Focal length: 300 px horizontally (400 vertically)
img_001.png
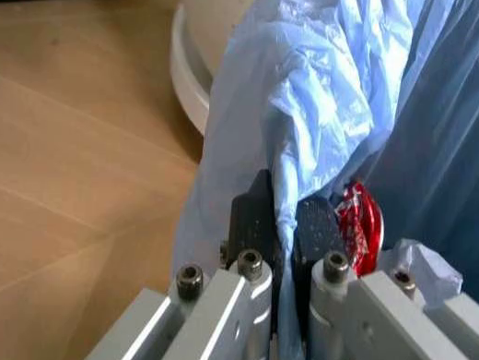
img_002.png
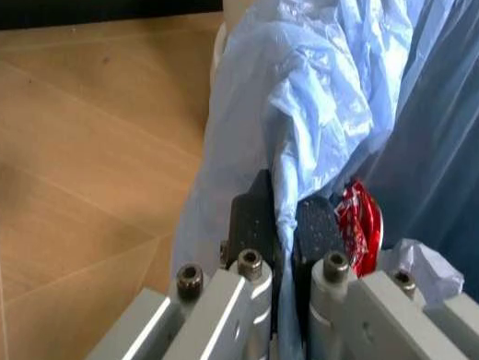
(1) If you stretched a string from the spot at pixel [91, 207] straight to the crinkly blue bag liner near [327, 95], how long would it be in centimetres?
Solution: 44.4
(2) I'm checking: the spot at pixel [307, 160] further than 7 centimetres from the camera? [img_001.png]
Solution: yes
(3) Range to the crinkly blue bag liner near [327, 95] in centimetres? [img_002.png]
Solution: 11.9
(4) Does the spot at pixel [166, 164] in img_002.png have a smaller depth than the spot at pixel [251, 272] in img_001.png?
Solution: no
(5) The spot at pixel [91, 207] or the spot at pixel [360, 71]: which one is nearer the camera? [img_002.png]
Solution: spot at pixel [360, 71]
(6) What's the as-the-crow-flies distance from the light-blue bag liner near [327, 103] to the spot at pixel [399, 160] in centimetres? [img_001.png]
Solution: 14.3
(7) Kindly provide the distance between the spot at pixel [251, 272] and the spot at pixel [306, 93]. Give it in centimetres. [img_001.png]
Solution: 5.5
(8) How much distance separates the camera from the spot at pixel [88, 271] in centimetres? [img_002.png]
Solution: 42.4
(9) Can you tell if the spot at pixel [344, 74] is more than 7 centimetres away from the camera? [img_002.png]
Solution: yes
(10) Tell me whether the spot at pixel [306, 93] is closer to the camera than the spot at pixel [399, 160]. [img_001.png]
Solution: yes
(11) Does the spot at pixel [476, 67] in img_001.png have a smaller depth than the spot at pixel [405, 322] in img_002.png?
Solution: no
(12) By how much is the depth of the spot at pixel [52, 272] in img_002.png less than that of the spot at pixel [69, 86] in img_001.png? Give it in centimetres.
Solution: 12.4
